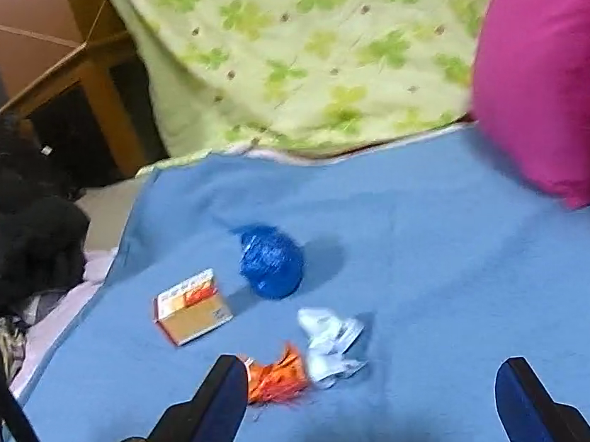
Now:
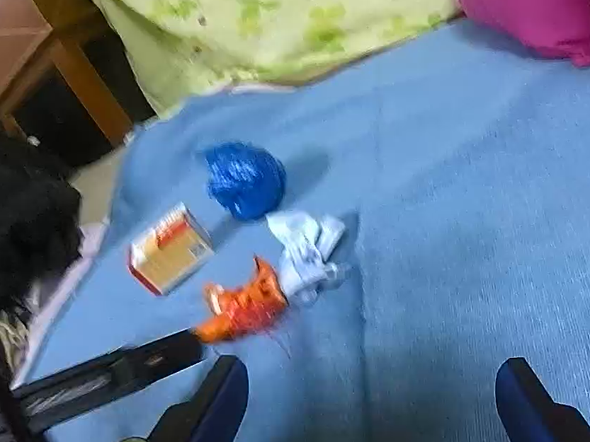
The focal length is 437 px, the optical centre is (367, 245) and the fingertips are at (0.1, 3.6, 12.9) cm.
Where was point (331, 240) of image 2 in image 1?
[350, 337]
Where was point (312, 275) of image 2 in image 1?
[334, 367]
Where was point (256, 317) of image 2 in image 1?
[284, 393]
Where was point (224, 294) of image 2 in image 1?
[256, 368]
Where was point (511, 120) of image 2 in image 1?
[508, 255]
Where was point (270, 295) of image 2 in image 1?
[297, 378]
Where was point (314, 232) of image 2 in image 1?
[337, 329]
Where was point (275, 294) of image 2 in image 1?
[301, 377]
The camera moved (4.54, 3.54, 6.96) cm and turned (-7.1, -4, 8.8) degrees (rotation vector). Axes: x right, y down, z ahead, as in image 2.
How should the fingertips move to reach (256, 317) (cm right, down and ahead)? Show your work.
Same point in image 1: (284, 393)
Lens distortion: small
With the camera's turn undone = (284, 393) rotated by (7.1, 4, -8.8) degrees = (336, 342)
Shift in x = 336 − 256 = 80 px
Pixels from centre = 336 − 367 = -31 px
Depth = (focal length × move right − pixels from centre × move ahead) / shift = (437 × 4.54 − (-31) × 6.96) / 80 = (1983.98 − (-215.76)) / 80 = 2199.74 / 80 = 27.5 cm
Right of the camera ≈ -7.2 cm
Down from the camera ≈ 4.7 cm
Offset = (right, down, depth) − fingertips = (-7.2, 4.7, 27.5) − (0.1, 3.6, 12.9) = (-7.3, 1.1, 14.6) cm
Between the fingers? no
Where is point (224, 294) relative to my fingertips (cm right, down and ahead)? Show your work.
Same point in image 1: (256, 368)
Lens distortion: small
With the camera's turn undone = (256, 368) rotated by (7.1, 4, -8.8) degrees = (306, 323)
Shift in x = 306 − 224 = 82 px
Pixels from centre = 306 − 367 = -61 px
Depth = (focal length × move right − pixels from centre × move ahead) / shift = (437 × 4.54 − (-61) × 6.96) / 82 = (1983.98 − (-424.56)) / 82 = 2408.54 / 82 = 29.4 cm
Right of the camera ≈ -10.0 cm
Down from the camera ≈ 3.4 cm
Offset = (right, down, depth) − fingertips = (-10.0, 3.4, 29.4) − (0.1, 3.6, 12.9) = (-10.1, -0.2, 16.5) cm
Between the fingers? no
